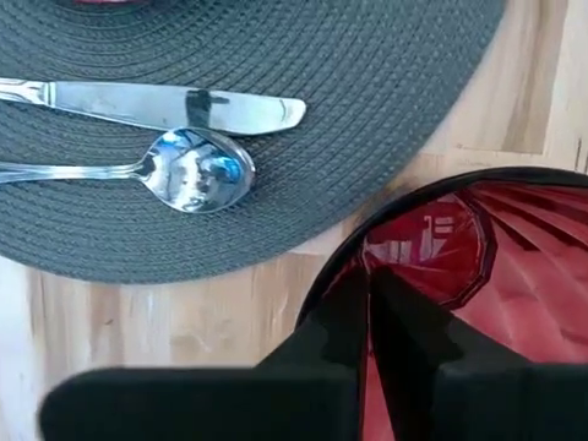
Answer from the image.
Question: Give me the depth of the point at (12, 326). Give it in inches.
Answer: ~9.0 inches.

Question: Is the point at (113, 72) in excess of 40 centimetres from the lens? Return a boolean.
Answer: False

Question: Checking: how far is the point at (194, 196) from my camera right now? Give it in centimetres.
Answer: ~17.4 centimetres.

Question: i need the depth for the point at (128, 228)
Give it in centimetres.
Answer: ~20.5 centimetres.

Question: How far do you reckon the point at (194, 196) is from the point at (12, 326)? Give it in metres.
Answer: ~0.140 metres.

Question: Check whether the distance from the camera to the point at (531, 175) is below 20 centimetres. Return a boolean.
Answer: True

